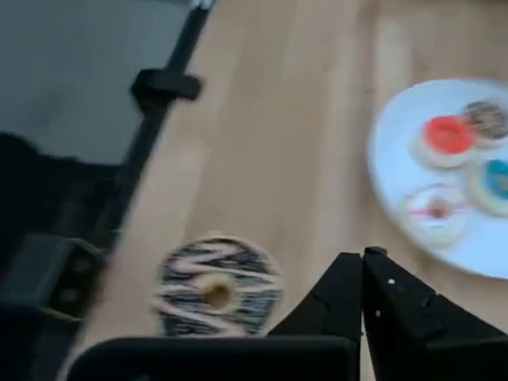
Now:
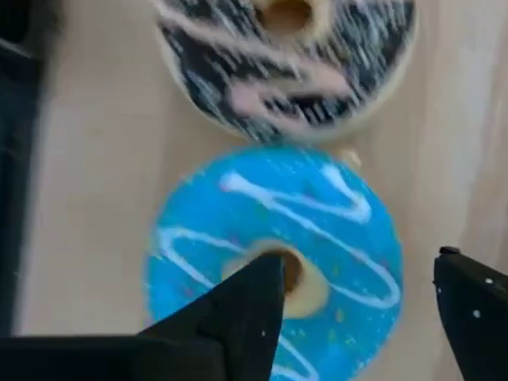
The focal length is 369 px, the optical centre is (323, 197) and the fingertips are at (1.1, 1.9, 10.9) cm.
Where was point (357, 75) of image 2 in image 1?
[249, 328]
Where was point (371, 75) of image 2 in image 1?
[258, 326]
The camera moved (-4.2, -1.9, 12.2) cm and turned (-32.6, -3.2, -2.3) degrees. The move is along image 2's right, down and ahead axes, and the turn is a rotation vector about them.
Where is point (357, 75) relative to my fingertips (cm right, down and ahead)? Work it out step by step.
Same point in image 1: (249, 328)
Lens distortion: small
Without the rotation = (249, 328) rotated by (32.6, 3.2, 2.3) degrees = (272, 109)
Disparity in x = 272 - 357 = -85 px
Pixels from centre = 272 - 323 = -51 px
Depth = (focal length * move right - pixels from centre * move ahead) / disparity = (369 * (-4.2) - (-51) * 12.2) / (-85) = (-1549.8 - (-622.2)) / (-85) = -927.6 / (-85) = 10.9 cm
Right of the camera = (x - centre x) * depth / focal length = (357 - 323) * 10.9 / 369 = 1.0 cm
Down from the camera = (y - centre y) * depth / focal length = (75 - 197) * 10.9 / 369 = -3.6 cm
From the fingertips = (right, down, depth) - fingertips = (1.0, -3.6, 10.9) - (1.1, 1.9, 10.9) = (-0.1, -5.5, 0.0) cm
Is that point where the fingertips would close? no
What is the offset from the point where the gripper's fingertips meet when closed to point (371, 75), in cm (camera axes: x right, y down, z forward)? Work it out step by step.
Same point in image 1: (258, 326)
Lens distortion: small
Without the rotation = (258, 326) rotated by (32.6, 3.2, 2.3) degrees = (280, 107)
Disparity in x = 280 - 371 = -91 px
Pixels from centre = 280 - 323 = -43 px
Depth = (focal length * move right - pixels from centre * move ahead) / disparity = (369 * (-4.2) - (-43) * 12.2) / (-91) = (-1549.8 - (-524.6)) / (-91) = -1025.2 / (-91) = 11.3 cm
Right of the camera = (x - centre x) * depth / focal length = (371 - 323) * 11.3 / 369 = 1.5 cm
Down from the camera = (y - centre y) * depth / focal length = (75 - 197) * 11.3 / 369 = -3.7 cm
From the fingertips = (right, down, depth) - fingertips = (1.5, -3.7, 11.3) - (1.1, 1.9, 10.9) = (0.4, -5.6, 0.4) cm
Is that point where the fingertips would close? no
